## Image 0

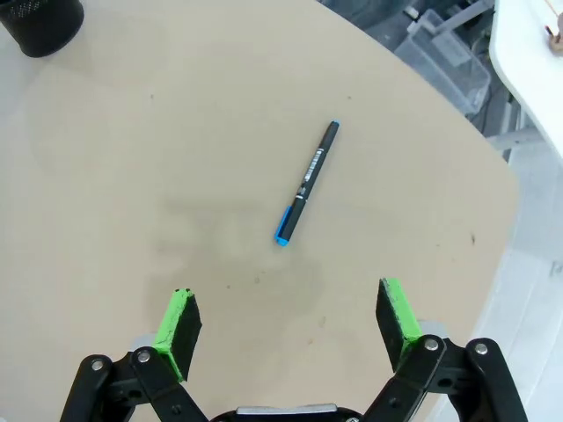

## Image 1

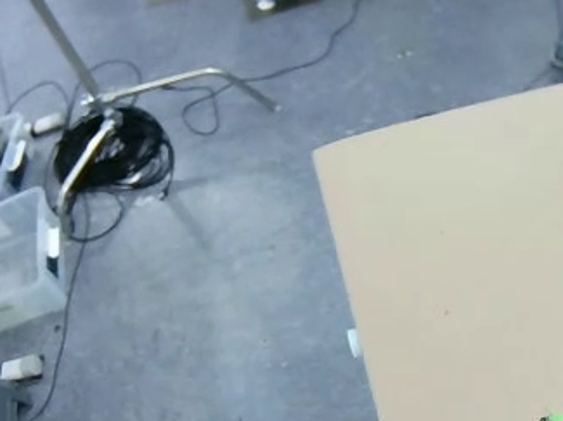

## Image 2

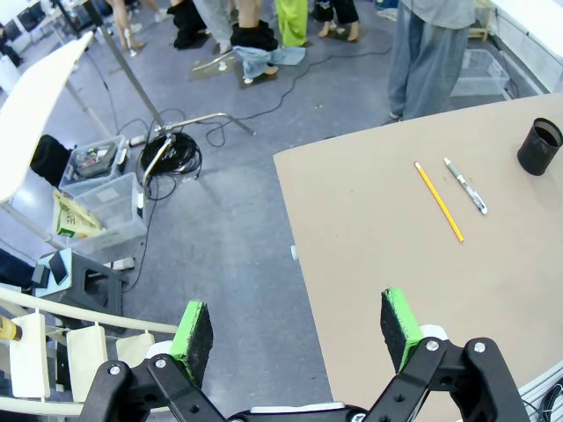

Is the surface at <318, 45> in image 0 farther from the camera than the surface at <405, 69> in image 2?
No
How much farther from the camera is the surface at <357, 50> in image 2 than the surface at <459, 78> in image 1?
0.317 m
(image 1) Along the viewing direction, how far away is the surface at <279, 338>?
1.552 m
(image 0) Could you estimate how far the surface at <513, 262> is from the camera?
1.249 m
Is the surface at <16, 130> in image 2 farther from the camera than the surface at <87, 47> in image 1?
No
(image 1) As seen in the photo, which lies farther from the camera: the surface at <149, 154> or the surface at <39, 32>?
The surface at <39, 32>
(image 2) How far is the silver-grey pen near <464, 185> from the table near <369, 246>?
0.231 m
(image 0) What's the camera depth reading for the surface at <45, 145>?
0.231 m
